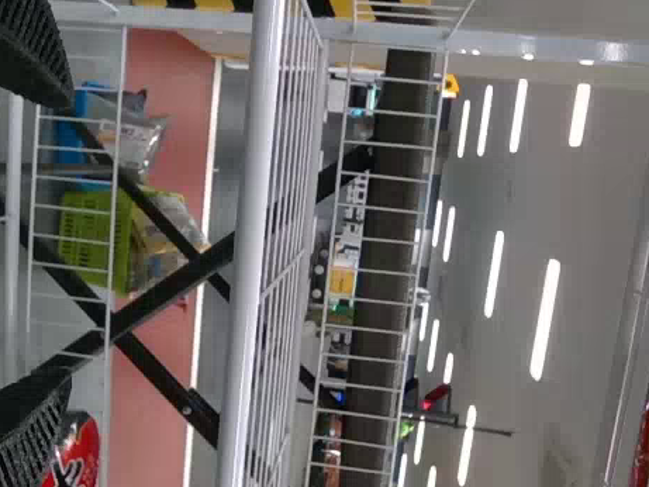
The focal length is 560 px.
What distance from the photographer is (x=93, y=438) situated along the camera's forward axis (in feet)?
1.526

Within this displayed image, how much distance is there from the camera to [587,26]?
4.538ft

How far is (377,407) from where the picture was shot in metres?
0.479

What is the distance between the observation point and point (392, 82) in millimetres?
443

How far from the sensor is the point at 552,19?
1.387 m

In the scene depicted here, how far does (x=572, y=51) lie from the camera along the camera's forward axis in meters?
0.443

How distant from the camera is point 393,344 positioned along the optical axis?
1.539 ft

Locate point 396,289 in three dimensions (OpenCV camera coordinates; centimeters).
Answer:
(5.9, 3.8, 46.2)

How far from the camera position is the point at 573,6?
1377 mm

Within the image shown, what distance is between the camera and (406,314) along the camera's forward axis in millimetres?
465
